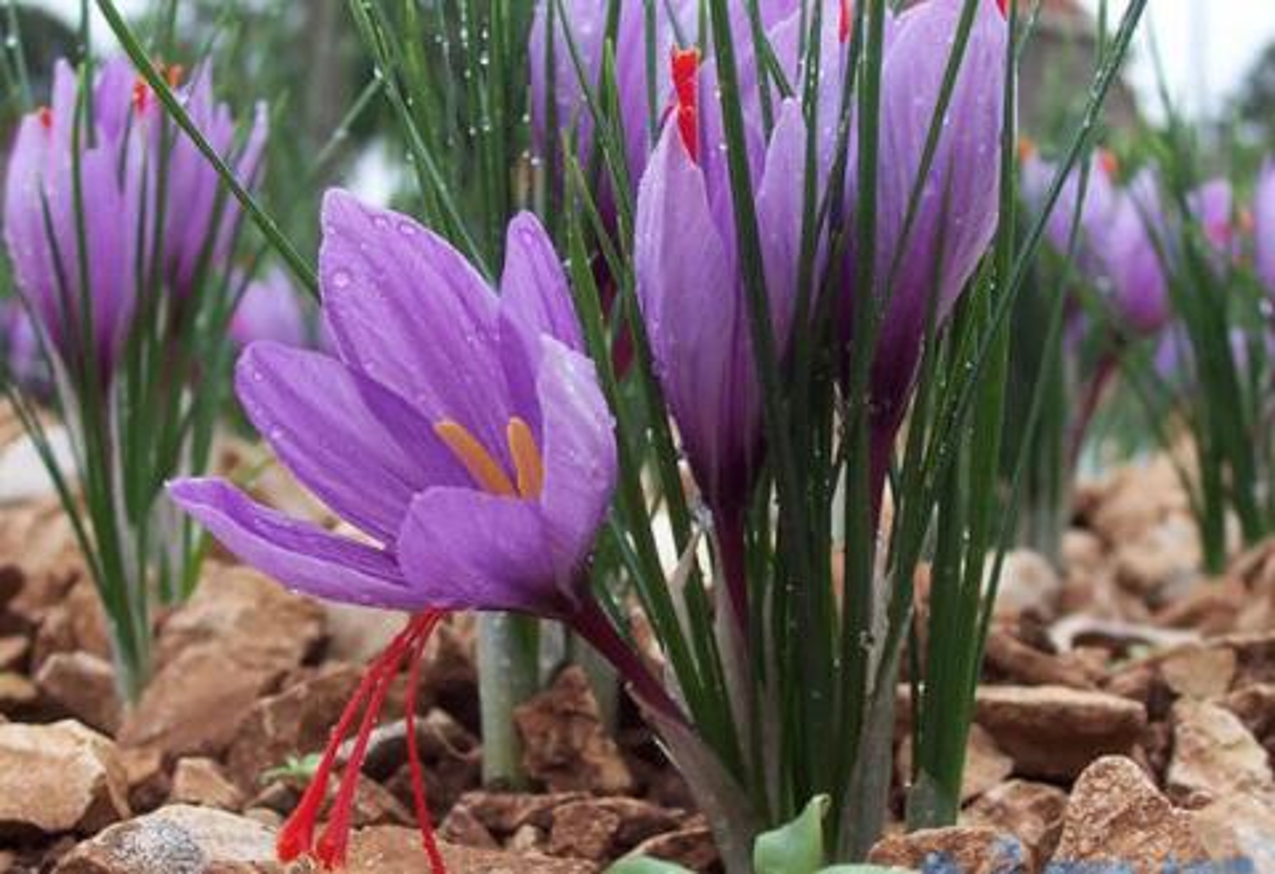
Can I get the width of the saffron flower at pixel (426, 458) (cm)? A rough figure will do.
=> 5
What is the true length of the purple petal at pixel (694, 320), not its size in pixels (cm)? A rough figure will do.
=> 4
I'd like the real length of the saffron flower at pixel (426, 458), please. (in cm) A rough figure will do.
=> 7
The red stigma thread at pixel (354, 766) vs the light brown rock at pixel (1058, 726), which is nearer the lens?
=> red stigma thread
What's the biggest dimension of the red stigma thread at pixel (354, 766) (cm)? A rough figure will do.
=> 3
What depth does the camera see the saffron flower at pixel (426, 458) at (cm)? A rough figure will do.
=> 37
